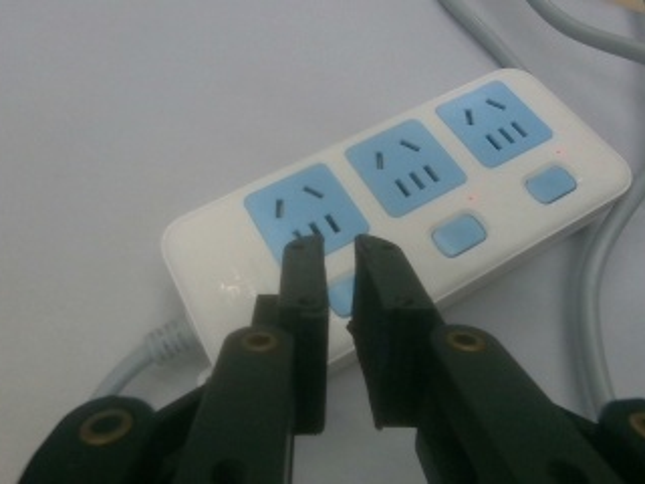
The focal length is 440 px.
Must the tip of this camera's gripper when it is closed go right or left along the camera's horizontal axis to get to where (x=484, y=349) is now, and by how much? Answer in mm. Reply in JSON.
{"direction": "right", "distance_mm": 22}

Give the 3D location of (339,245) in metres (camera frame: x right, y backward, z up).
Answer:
(0.006, -0.149, -0.001)

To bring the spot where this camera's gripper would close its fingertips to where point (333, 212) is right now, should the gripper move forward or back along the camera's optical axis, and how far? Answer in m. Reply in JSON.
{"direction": "forward", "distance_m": 0.042}

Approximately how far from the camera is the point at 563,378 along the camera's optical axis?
0.16 metres

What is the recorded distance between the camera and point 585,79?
0.23 m

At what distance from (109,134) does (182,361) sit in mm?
117

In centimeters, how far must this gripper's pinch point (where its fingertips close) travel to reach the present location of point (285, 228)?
4.3

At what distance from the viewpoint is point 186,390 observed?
15.5 cm

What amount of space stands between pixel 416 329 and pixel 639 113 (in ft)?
0.69

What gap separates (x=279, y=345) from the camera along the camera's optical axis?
7.0 cm

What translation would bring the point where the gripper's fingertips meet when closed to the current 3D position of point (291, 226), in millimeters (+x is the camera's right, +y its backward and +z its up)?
(-14, -39, 12)

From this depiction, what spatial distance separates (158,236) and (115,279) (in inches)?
0.94

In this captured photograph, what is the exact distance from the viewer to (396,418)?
7.8 centimetres

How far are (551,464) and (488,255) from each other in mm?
106

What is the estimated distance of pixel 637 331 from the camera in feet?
0.56

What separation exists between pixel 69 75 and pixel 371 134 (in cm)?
16.4

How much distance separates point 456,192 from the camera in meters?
0.16

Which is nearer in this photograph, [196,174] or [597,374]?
[597,374]

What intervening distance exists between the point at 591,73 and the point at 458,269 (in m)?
0.15

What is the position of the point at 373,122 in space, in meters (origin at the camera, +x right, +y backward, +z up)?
(0.024, -0.211, 0.057)

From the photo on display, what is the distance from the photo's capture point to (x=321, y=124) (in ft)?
0.69

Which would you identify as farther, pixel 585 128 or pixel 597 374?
pixel 585 128

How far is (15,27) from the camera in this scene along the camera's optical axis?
23.3 centimetres

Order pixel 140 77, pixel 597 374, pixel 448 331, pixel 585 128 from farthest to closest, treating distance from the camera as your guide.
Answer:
pixel 140 77 → pixel 585 128 → pixel 597 374 → pixel 448 331

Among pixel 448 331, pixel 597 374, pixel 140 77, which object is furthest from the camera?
pixel 140 77

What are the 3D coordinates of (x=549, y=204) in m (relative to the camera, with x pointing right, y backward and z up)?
(0.080, -0.159, 0.013)

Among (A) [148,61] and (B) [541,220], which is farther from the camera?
(A) [148,61]
